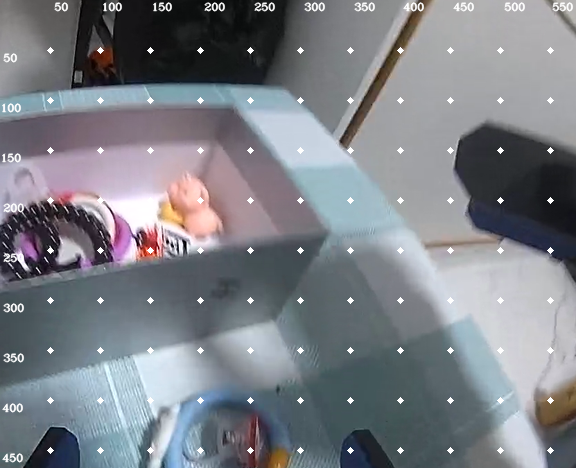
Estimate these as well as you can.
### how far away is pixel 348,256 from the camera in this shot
10.4 inches

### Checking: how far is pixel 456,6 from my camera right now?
15.7 inches

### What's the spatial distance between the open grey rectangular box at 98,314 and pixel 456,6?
18.4 inches

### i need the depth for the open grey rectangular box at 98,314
5.1 inches

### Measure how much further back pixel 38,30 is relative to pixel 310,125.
35.4 inches

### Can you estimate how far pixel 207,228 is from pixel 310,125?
7.3 inches

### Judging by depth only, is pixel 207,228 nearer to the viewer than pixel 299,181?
yes

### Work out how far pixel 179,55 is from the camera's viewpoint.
18.9 inches

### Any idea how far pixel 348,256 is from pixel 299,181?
2.7 inches

